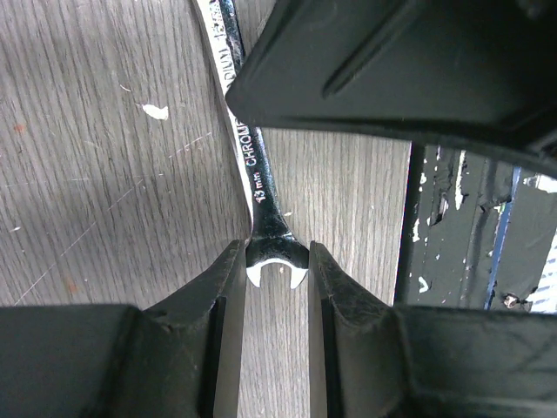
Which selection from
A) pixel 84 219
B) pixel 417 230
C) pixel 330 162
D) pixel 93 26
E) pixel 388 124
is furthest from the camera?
pixel 417 230

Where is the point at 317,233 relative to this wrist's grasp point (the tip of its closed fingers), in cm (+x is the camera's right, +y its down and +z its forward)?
(2.1, -0.5, 2.0)

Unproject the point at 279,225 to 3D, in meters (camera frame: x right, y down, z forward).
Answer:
(0.000, 0.007, 0.143)

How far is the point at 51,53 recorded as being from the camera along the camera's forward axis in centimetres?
11.4

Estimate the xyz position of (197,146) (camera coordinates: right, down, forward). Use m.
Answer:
(-0.033, -0.026, 0.139)

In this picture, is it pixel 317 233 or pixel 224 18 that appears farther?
pixel 317 233

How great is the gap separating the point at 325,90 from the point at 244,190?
6.9 centimetres

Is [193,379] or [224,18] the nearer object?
[193,379]

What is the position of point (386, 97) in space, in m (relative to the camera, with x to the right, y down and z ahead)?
(0.027, -0.028, 0.086)

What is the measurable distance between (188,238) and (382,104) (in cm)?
10.1

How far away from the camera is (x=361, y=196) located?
169 mm

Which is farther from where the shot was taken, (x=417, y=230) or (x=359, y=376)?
(x=417, y=230)

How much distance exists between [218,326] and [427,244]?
0.15 m

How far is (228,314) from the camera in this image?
0.282 ft

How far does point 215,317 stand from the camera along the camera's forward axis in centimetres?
7.3

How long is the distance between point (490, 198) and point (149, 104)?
0.18 m

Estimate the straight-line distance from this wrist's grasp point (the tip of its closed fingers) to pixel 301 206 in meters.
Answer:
0.03

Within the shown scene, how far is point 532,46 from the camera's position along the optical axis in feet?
0.22

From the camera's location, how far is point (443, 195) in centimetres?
18.2

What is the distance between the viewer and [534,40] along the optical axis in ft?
0.22

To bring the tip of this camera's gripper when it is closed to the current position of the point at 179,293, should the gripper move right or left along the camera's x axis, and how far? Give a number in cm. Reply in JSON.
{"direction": "left", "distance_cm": 2.3}

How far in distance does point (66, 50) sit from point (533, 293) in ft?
0.95

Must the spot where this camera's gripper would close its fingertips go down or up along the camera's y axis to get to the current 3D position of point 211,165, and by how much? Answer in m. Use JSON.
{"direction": "up", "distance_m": 0.036}

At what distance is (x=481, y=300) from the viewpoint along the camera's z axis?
0.22 metres

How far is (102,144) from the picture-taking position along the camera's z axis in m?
0.13

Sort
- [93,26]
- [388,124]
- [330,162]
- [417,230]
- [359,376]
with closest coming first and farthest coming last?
[359,376], [388,124], [93,26], [330,162], [417,230]

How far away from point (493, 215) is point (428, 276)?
51 mm
